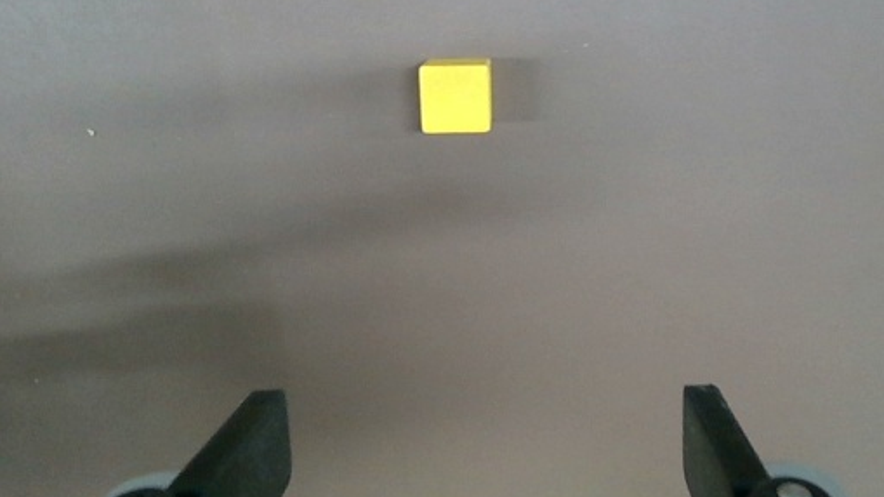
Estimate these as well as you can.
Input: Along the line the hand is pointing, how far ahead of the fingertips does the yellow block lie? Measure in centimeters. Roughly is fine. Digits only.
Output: 33
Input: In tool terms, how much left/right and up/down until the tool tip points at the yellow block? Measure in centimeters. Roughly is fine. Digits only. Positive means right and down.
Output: (-4, -7)
